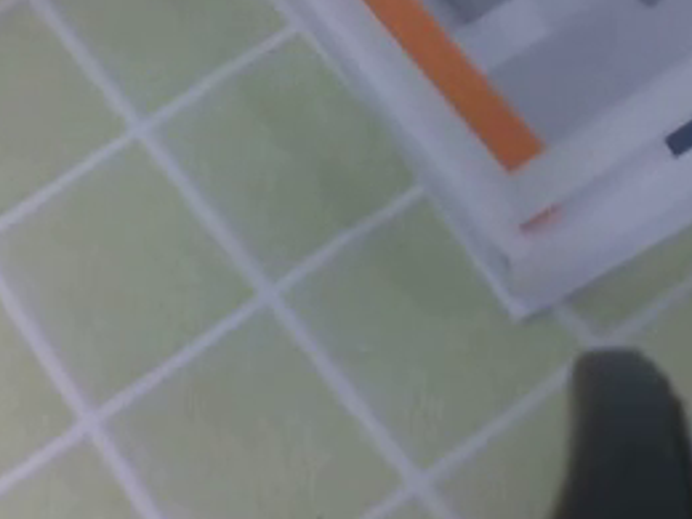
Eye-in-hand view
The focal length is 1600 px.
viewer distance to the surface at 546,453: 10.8 in
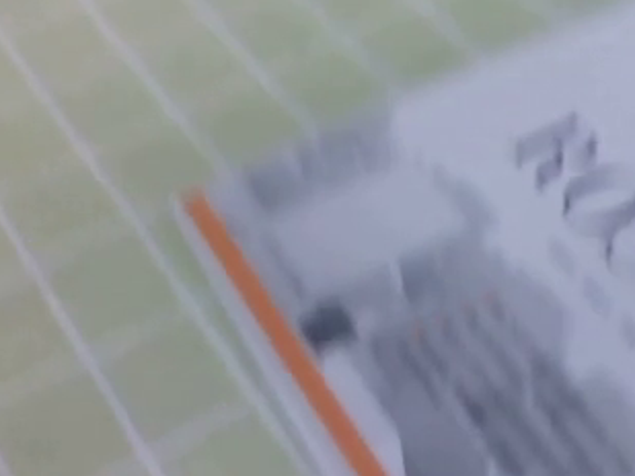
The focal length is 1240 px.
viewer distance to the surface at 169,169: 18.9 in
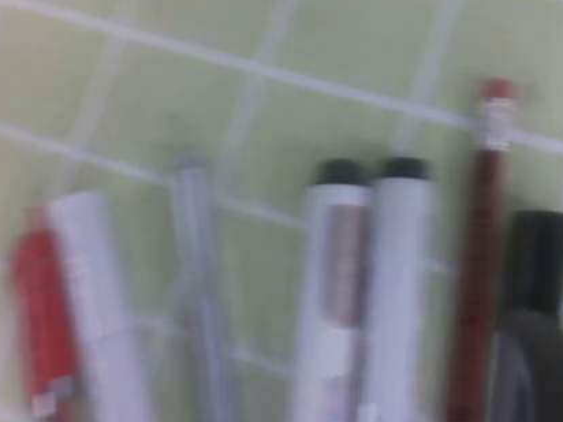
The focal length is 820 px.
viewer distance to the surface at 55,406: 9.6 in
